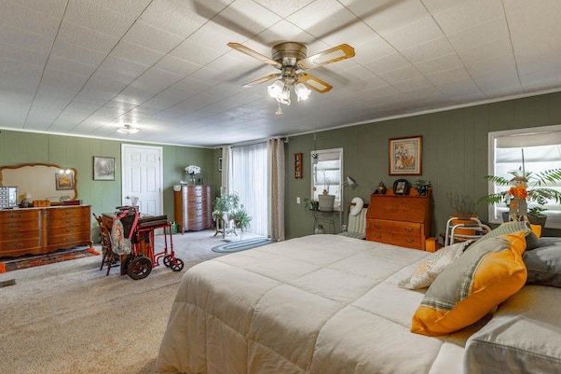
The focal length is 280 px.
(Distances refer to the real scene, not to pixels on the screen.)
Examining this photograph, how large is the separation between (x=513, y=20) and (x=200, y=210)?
7120 millimetres

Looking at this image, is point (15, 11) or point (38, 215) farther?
point (38, 215)

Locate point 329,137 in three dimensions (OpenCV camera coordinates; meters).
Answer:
(0.96, -0.97, 5.51)

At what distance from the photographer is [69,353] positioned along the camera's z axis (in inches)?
86.5

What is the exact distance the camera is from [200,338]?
166cm

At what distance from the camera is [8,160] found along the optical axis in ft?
17.3

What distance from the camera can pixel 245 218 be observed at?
22.2ft

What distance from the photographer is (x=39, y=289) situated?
3.47 meters

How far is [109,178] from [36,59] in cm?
469

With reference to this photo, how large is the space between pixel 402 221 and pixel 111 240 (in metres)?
4.12

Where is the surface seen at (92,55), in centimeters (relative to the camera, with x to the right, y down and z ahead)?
(-154, -108, 226)

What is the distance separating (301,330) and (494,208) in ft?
12.3

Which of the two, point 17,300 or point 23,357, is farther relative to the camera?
point 17,300

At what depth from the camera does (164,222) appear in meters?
4.15

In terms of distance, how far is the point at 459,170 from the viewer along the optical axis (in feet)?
13.2

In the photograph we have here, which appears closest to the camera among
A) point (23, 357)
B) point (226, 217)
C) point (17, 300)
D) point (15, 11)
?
point (15, 11)

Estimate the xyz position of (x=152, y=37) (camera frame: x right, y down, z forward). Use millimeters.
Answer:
(-933, -1084, 2014)

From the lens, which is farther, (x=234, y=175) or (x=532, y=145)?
(x=234, y=175)

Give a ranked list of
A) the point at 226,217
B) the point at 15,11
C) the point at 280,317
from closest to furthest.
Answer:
the point at 280,317, the point at 15,11, the point at 226,217

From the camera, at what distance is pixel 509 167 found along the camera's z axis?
3.66 m

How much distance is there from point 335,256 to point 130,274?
2985 millimetres

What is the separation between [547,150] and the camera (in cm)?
341

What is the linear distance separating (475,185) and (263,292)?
3.71 m
